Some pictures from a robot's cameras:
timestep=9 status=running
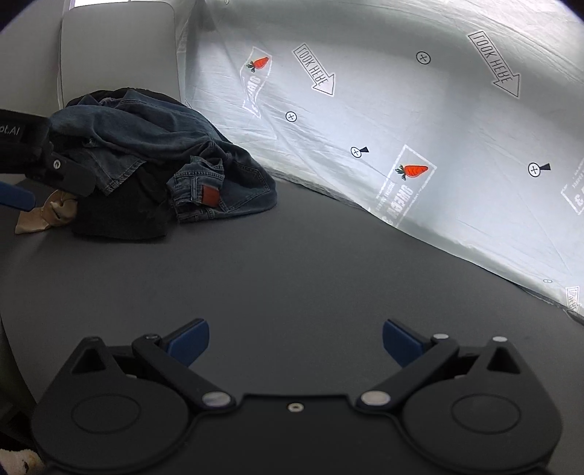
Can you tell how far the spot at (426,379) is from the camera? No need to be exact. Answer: The estimated depth of the spot at (426,379) from the camera is 64 mm.
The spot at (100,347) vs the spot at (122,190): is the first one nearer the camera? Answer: Yes.
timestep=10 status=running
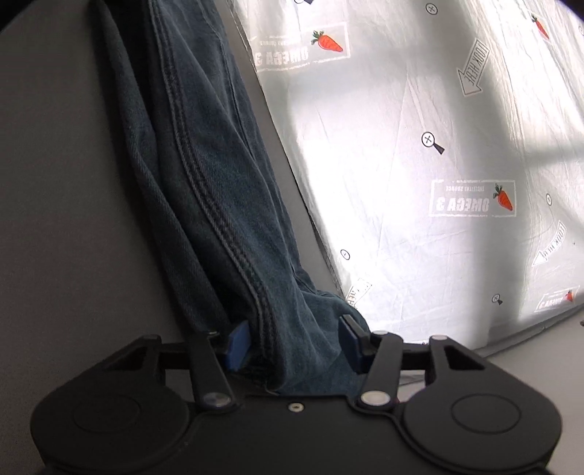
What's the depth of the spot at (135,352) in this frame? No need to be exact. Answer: The spot at (135,352) is at a depth of 77 mm.
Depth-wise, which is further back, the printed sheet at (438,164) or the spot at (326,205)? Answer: Out of the printed sheet at (438,164) and the spot at (326,205), the one further from the camera is the spot at (326,205).
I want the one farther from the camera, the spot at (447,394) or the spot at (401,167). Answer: From the camera's viewpoint, the farther of the spot at (447,394) and the spot at (401,167) is the spot at (401,167).
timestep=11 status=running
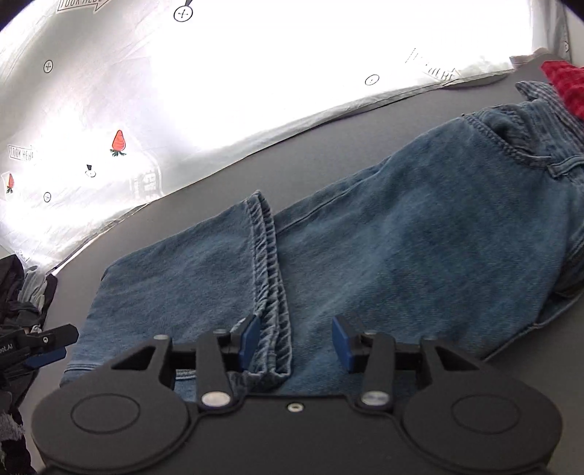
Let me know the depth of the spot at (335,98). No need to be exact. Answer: Seen from the camera, the spot at (335,98) lies at a depth of 400 mm.
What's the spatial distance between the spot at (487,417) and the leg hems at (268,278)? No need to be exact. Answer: Straight-line distance, the spot at (487,417) to the leg hems at (268,278): 189 mm.
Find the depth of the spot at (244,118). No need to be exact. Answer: The z-distance from the camera to the spot at (244,118) is 408 mm.
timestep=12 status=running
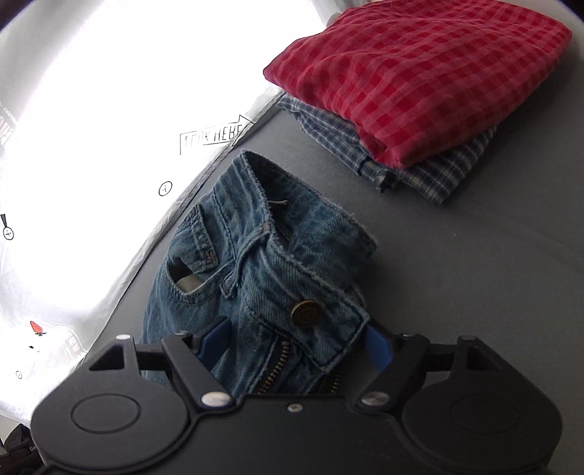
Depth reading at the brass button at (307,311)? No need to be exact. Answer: In camera coordinates, the brass button at (307,311) has a depth of 119 mm.
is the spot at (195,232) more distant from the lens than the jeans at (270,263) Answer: Yes.
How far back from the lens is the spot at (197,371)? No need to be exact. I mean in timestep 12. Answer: The spot at (197,371) lies at roughly 68 mm from the camera.
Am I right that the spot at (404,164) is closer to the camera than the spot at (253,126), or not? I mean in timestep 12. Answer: Yes.
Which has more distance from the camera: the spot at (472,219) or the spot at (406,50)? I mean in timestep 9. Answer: Of the spot at (406,50) and the spot at (472,219), the one farther from the camera is the spot at (472,219).
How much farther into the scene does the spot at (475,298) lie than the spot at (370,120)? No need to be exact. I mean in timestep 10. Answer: Along the optical axis, the spot at (475,298) lies beyond the spot at (370,120) by 156 mm.
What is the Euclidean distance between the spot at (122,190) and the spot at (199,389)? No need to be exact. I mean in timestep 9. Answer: Between the spot at (122,190) and the spot at (199,389), the distance is 567 mm.
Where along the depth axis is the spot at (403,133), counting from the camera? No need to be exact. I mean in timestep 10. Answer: Looking through the camera, the spot at (403,133) is about 465 mm away.
